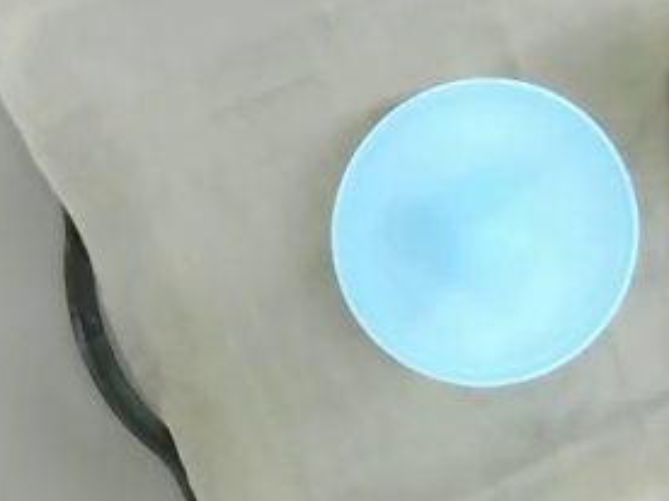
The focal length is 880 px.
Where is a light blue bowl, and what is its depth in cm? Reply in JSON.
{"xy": [485, 214], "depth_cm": 32.8}
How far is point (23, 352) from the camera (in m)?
0.386
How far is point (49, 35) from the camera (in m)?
0.347
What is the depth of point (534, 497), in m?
0.382
